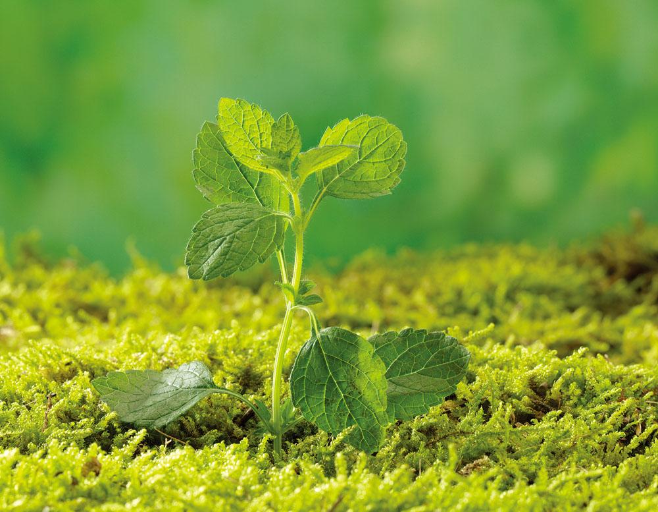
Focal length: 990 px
distance from camera to the plant stem seen at [285, 324] (metres)? Answer: about 0.269 m
How wide must the gripper open to fit around the young plant (metres)? Answer: about 0.098 m
What does the plant stem seen at [285, 324] measure across (metres)? Answer: about 0.002 m
How far from the camera would you say the young plant is (metres)? Answer: about 0.255 m
What length does the lower leaf seen at [161, 394] have (metres)? Answer: about 0.045 m
Estimate the actual length of the plant stem seen at [285, 324]. Report lengths in metres. Answer: about 0.071 m
How far do you reckon the lower leaf seen at [161, 394] is from the plant stem seen at [285, 324] (metres)? Answer: about 0.040 m
